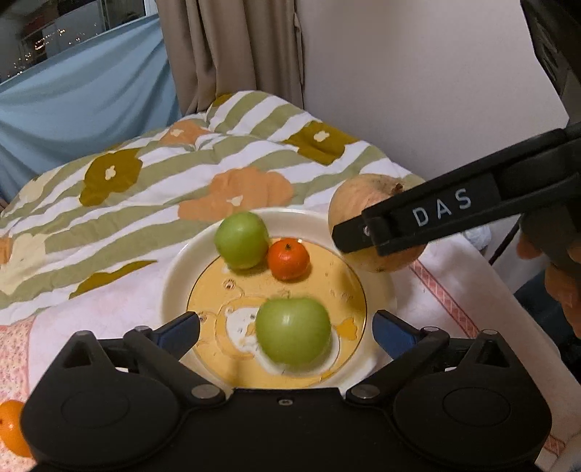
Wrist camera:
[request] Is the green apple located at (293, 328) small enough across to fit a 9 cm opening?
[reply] Yes
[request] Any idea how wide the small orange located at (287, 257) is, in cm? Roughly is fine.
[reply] 4 cm
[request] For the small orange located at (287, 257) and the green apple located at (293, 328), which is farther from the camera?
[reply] The small orange
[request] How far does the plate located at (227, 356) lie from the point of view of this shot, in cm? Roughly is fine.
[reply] 21 cm
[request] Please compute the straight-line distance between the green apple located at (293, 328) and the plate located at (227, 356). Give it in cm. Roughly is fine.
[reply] 7 cm
